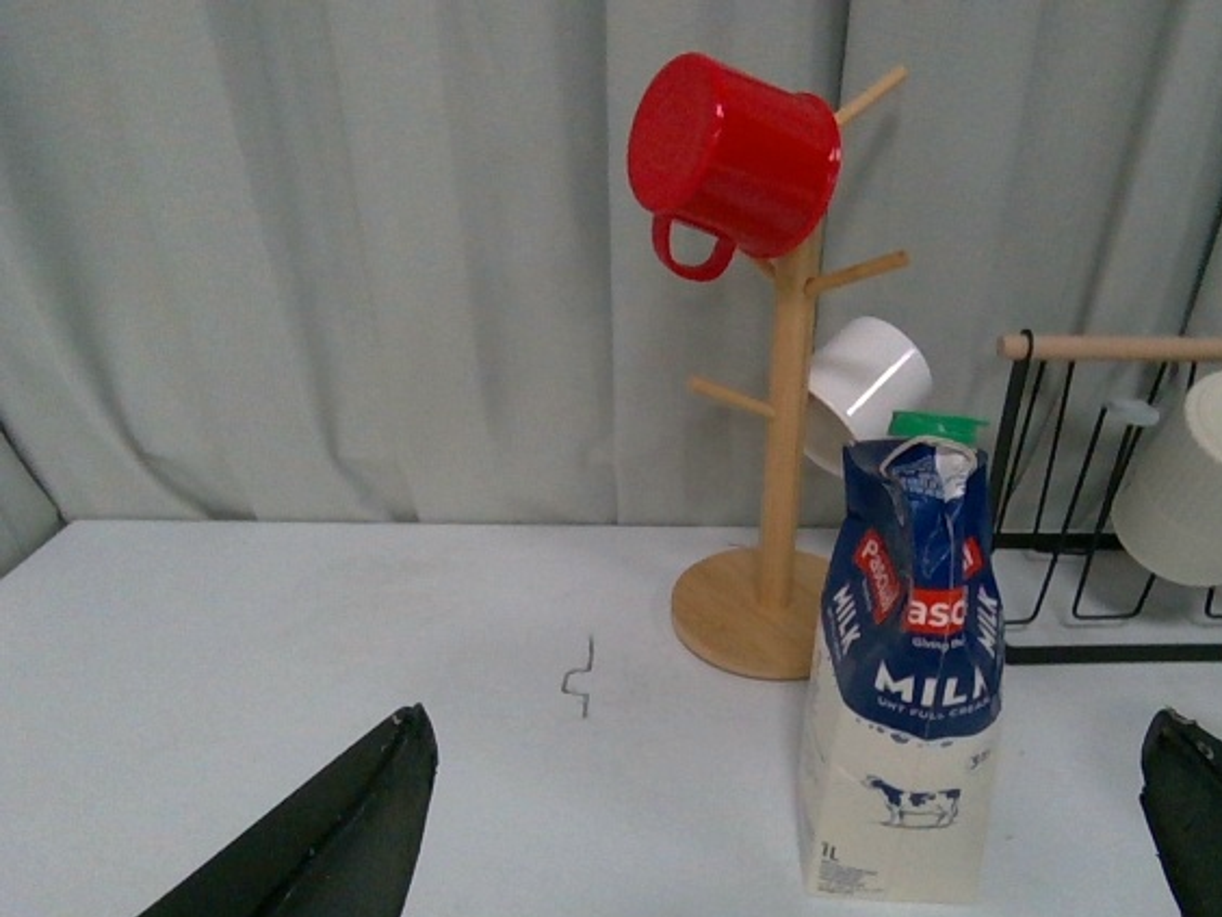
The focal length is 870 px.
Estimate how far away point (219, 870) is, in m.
0.072
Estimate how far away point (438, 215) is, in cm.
48.1
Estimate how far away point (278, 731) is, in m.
0.457
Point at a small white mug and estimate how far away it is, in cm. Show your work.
Position in the image: (869, 373)
Opposite edges: (806, 432), (911, 341)
Size in the image = √((911 - 806)² + (432 - 341)²) = 139 px
Real size ≈ 7.7 cm
Distance from the camera = focal length × real size / size in the image = 870 × 7.7 / 139 = 48.2 cm
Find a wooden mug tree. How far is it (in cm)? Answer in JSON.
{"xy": [744, 601], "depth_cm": 53.4}
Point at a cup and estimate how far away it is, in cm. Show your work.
Position in the image: (733, 157)
Opposite edges: (629, 142), (825, 214)
Size in the image = √((825 - 629)² + (214 - 142)²) = 209 px
Real size ≈ 9.2 cm
Distance from the camera = focal length × real size / size in the image = 870 × 9.2 / 209 = 38.3 cm
